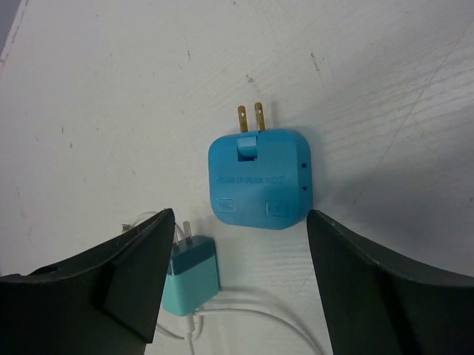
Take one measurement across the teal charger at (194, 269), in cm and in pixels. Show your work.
Real size ≈ 5.5 cm
Edges: (187, 314), (201, 236)
Size in pixels = sqrt((201 - 187)^2 + (314 - 236)^2) = 79 px
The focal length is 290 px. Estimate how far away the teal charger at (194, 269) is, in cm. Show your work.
Depth = focal length * real size / size in pixels = 290 * 5.5 / 79 = 20.2 cm
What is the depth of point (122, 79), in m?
0.262
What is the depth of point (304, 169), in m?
0.157
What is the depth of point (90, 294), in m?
0.069
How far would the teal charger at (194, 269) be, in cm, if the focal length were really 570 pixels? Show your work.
Depth = focal length * real size / size in pixels = 570 * 5.5 / 79 = 39.7 cm
